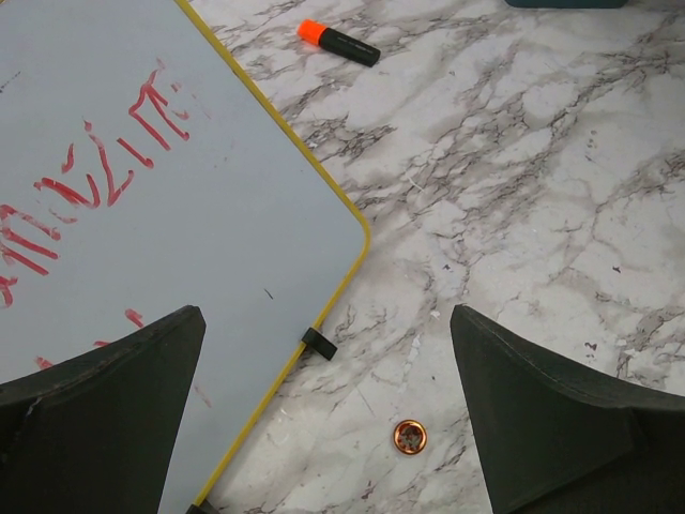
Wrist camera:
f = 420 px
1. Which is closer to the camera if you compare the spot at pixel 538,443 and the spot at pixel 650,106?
spot at pixel 538,443
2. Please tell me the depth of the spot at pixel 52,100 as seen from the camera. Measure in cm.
21.8
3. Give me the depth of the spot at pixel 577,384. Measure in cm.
7.8
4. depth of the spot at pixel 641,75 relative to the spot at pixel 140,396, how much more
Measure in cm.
36.0
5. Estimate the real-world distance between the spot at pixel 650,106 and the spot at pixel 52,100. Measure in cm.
54.0
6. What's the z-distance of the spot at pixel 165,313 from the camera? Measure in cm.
26.9
